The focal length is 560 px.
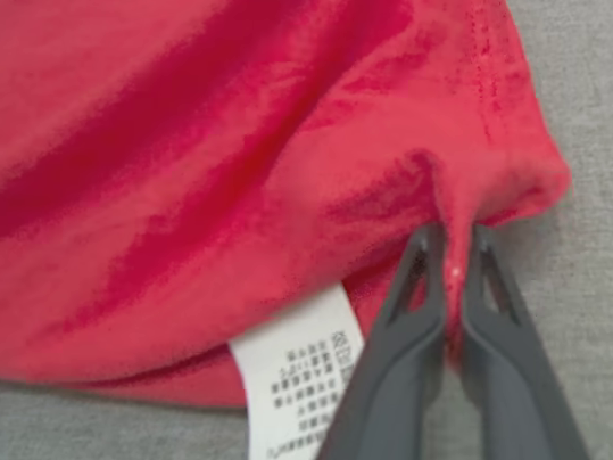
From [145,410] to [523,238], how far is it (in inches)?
3.70

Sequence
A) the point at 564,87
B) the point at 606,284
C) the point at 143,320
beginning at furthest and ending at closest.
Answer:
the point at 564,87 > the point at 143,320 > the point at 606,284

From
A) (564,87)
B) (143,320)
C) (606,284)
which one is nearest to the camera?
(606,284)

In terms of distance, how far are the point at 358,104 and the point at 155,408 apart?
8.3 centimetres

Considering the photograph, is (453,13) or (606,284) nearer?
(606,284)

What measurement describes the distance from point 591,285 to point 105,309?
111mm

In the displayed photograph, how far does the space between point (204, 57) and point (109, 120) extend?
1.08 inches

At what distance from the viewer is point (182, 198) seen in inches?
5.67

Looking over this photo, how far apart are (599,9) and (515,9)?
1.23 inches

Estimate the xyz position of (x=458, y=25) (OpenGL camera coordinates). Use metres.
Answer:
(0.041, 0.057, -0.147)

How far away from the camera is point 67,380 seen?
13.9 centimetres

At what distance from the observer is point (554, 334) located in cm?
11.1

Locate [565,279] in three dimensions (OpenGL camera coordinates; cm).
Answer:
(5.8, -1.2, -11.8)

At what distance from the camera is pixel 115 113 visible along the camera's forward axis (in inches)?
5.97

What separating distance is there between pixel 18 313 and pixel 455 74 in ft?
0.39

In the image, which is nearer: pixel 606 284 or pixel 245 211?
pixel 606 284

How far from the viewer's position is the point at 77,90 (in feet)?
0.53

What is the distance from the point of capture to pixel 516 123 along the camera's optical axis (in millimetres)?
135

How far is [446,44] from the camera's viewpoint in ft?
0.48

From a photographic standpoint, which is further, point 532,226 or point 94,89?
point 94,89

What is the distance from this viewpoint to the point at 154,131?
154 millimetres

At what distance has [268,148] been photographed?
14.5 cm

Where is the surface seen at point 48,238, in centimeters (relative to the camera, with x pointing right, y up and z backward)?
(-6.1, -0.2, -15.4)
